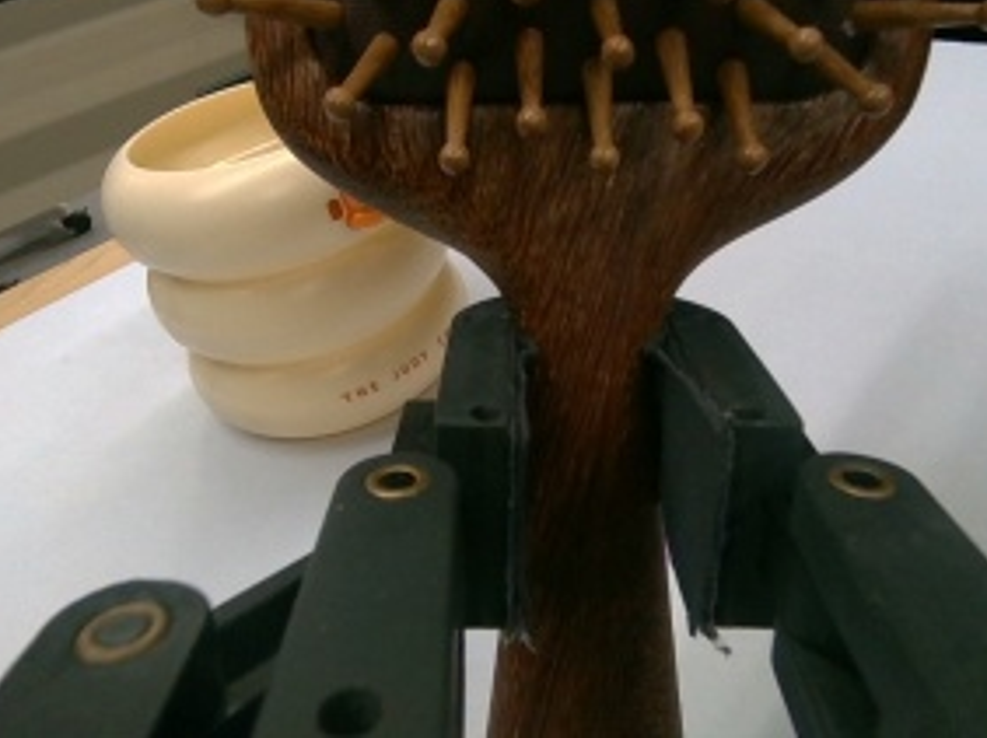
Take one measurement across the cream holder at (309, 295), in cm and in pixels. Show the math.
Physical size ~ 12.3 cm
Edge pixels: (200, 100), (375, 418)
Size in the image = sqrt((375 - 200)**2 + (418 - 100)**2) = 363 px
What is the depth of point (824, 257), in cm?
29.4
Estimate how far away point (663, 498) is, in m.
0.089
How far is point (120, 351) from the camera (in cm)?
32.4
